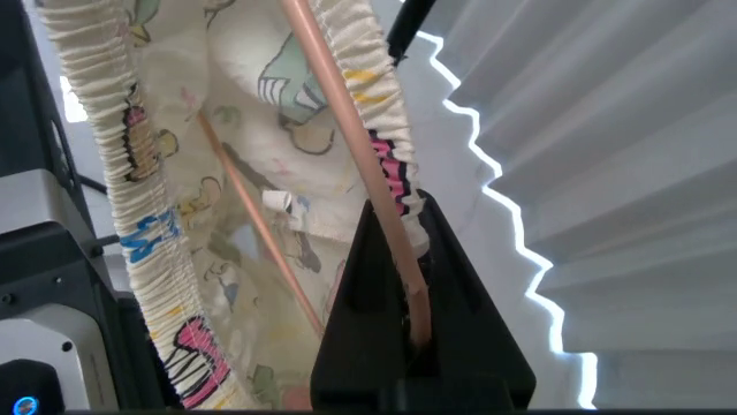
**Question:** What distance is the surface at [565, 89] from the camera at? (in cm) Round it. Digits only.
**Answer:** 112

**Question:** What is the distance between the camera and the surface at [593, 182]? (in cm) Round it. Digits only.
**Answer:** 114

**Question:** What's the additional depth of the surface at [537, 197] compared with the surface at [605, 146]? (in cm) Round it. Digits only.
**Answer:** 28

